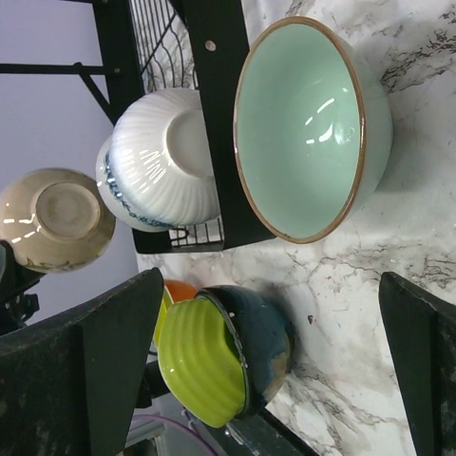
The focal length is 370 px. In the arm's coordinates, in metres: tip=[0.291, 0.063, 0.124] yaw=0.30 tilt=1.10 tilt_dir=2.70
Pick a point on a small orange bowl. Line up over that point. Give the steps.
Small orange bowl: at (178, 290)
Spot straight below the gripper: (437, 237)
Gap right in the picture ≈ -0.349 m
Gap up in the picture ≈ -0.133 m
Picture right, in the arm's axes = (cos(yaw), sin(yaw)) = (cos(0.30), sin(0.30)) = (0.955, 0.296)
Picture up, in the arm's axes = (-sin(yaw), cos(yaw)) = (-0.296, 0.955)
Move = gap right × picture right + gap up × picture up = -0.349 × (0.955, 0.296) + (-0.133) × (-0.296, 0.955) = (-0.294, -0.230) m
Goal = tip + move = (0.291, 0.063) + (-0.294, -0.230) = (-0.003, -0.167) m
Distance to move = √((-0.294)² + (-0.230)²) = 0.373 m
Lined up before the move (within 0.02 m)? 0.373 ≥ 0.02, so no
